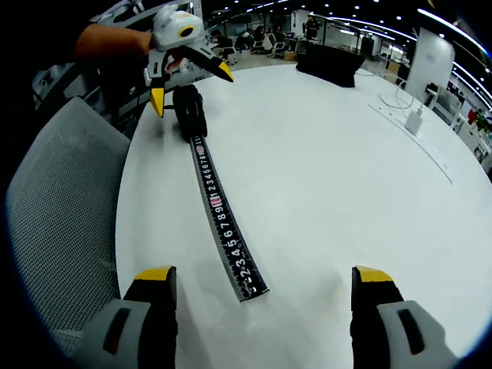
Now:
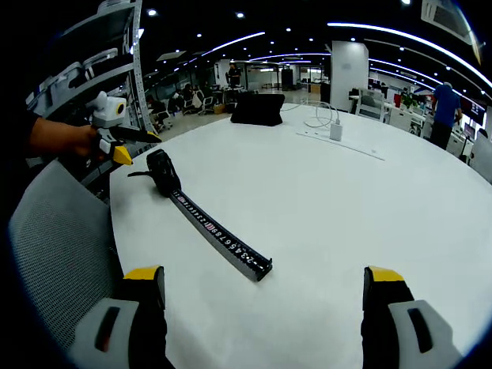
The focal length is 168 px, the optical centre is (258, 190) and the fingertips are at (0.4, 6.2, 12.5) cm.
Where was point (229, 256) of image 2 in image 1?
[223, 257]
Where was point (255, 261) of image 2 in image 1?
[249, 277]
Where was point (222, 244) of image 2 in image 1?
[220, 236]
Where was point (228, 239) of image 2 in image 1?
[231, 229]
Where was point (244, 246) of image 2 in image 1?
[245, 250]
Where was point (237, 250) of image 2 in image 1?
[235, 251]
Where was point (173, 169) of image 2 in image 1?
[201, 110]
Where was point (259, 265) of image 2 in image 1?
[252, 285]
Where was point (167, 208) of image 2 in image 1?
[183, 157]
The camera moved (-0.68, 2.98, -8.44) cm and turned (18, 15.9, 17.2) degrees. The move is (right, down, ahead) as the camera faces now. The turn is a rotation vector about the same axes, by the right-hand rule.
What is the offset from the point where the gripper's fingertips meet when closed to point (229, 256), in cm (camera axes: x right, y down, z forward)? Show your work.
Match in image 1: (223, 257)
Lens distortion: small
Corrected for the turn = (223, 257) rotated by (-18, -15.9, -17.2) degrees = (195, 360)
Disparity in y = 360 − 256 = 104 px
Pixels from centre = 360 − 190 = 170 px
Depth = (focal length × move down − pixels from centre × move ahead) / disparity = (168 × 2.98 − 170 × (-8.44)) / 104 = (500.64 − (-1434.8)) / 104 = 1935.44 / 104 = 18.6 cm
Right of the camera ≈ -3.4 cm
Down from the camera ≈ 7.8 cm
From the fingertips = (right, down, depth) − fingertips = (-3.4, 7.8, 18.6) − (0.4, 6.2, 12.5) = (-3.8, 1.6, 6.1) cm
Between the fingers? no
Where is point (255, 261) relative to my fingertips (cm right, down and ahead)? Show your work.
Match in image 1: (249, 277)
Lens distortion: small
Corrected for the turn = (249, 277) rotated by (-18, -15.9, -17.2) degrees = (236, 372)
Disparity in y = 372 − 261 = 111 px
Pixels from centre = 372 − 190 = 182 px
Depth = (focal length × move down − pixels from centre × move ahead) / disparity = (168 × 2.98 − 182 × (-8.44)) / 111 = (500.64 − (-1536.08)) / 111 = 2036.72 / 111 = 18.3 cm
Right of the camera ≈ -0.4 cm
Down from the camera ≈ 8.3 cm
From the fingertips = (right, down, depth) − fingertips = (-0.4, 8.3, 18.3) − (0.4, 6.2, 12.5) = (-0.8, 2.1, 5.8) cm
Between the fingers? no
